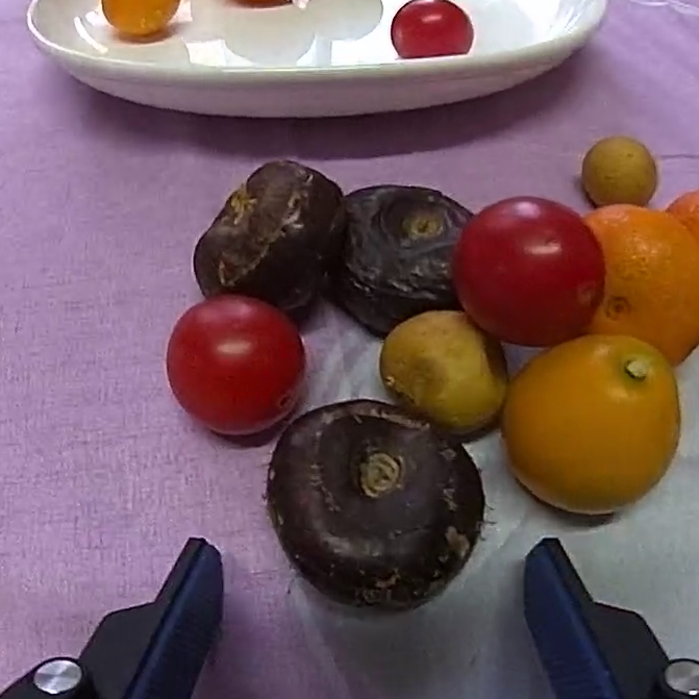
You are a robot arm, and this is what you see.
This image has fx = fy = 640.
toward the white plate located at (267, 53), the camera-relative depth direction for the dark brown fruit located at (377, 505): farther
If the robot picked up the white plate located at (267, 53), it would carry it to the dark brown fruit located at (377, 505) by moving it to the right in the frame.
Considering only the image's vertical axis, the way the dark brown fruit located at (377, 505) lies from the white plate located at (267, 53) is down.
